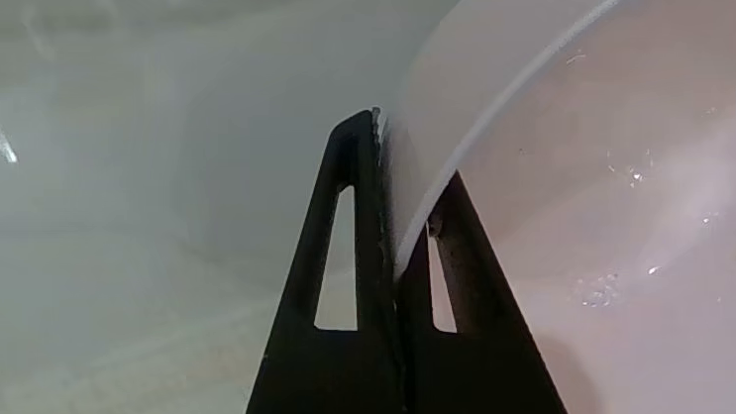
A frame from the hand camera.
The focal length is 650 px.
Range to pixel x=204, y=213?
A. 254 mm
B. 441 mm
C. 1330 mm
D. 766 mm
B. 441 mm
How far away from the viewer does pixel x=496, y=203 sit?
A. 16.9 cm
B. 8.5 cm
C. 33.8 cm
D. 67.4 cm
A. 16.9 cm
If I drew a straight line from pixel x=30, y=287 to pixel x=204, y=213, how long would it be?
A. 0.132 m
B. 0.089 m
A. 0.132 m
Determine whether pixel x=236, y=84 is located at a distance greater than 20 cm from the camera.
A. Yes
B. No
A. Yes
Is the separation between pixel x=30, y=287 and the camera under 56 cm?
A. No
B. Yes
B. Yes
